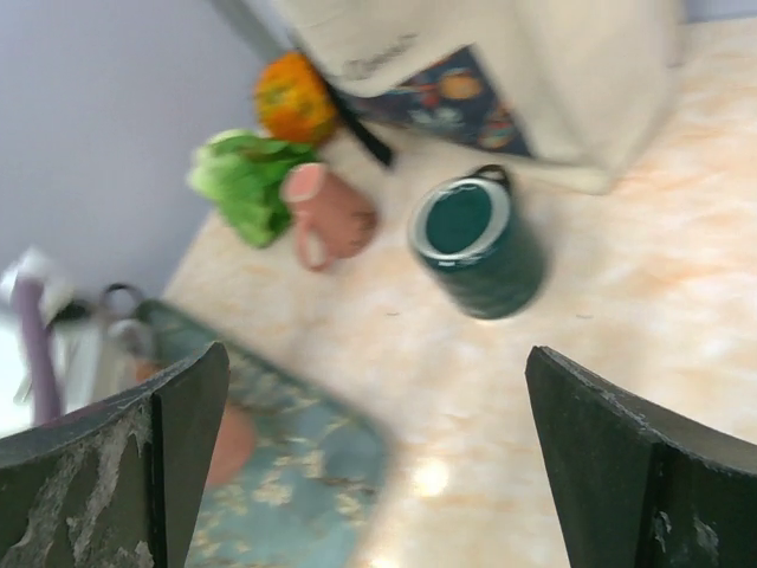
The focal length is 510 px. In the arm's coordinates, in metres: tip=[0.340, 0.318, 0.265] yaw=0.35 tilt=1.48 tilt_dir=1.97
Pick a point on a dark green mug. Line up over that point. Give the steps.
Dark green mug: pixel (473, 241)
Going straight down, the gripper lands at: (572, 507)
Error right in the image ≈ -0.016 m
Error up in the image ≈ 0.160 m
Image right, in the arm's axes = (cos(yaw), sin(yaw)) = (cos(0.35), sin(0.35)) = (0.939, 0.343)
Image up, in the arm's axes = (-sin(yaw), cos(yaw)) = (-0.343, 0.939)
Move = error right * image right + error up * image up = -0.016 * (0.939, 0.343) + 0.160 * (-0.343, 0.939) = (-0.070, 0.145) m
Target = tip + move = (0.340, 0.318) + (-0.070, 0.145) = (0.270, 0.463) m
Length of the move = sqrt((-0.070)^2 + 0.145^2) = 0.161 m
Already lined up (within 0.02 m)? 0.161 >= 0.02, so no
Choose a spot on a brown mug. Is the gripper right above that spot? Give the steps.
Brown mug: pixel (334, 212)
Going straight down, the gripper lands at: (572, 507)
Error right in the image ≈ -0.152 m
Error up in the image ≈ 0.262 m
Image right, in the arm's axes = (cos(yaw), sin(yaw)) = (cos(0.35), sin(0.35)) = (0.939, 0.343)
Image up, in the arm's axes = (-sin(yaw), cos(yaw)) = (-0.343, 0.939)
Move = error right * image right + error up * image up = -0.152 * (0.939, 0.343) + 0.262 * (-0.343, 0.939) = (-0.233, 0.194) m
Target = tip + move = (0.340, 0.318) + (-0.233, 0.194) = (0.107, 0.512) m
Length of the move = sqrt((-0.233)^2 + 0.194^2) = 0.303 m
Lined up (within 0.02 m)? 0.303 >= 0.02, so no
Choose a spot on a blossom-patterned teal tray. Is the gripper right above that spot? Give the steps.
Blossom-patterned teal tray: pixel (282, 520)
Going straight down, the gripper lands at: (572, 507)
Error right in the image ≈ -0.234 m
Error up in the image ≈ 0.012 m, ignoring height (the point only appears below the landing spot because of the viewpoint)
Image right, in the arm's axes = (cos(yaw), sin(yaw)) = (cos(0.35), sin(0.35)) = (0.939, 0.343)
Image up, in the arm's axes = (-sin(yaw), cos(yaw)) = (-0.343, 0.939)
Move = error right * image right + error up * image up = -0.234 * (0.939, 0.343) + 0.012 * (-0.343, 0.939) = (-0.224, -0.069) m
Target = tip + move = (0.340, 0.318) + (-0.224, -0.069) = (0.116, 0.249) m
Length of the move = sqrt((-0.224)^2 + (-0.069)^2) = 0.234 m
Lined up (within 0.02 m)? 0.234 >= 0.02, so no
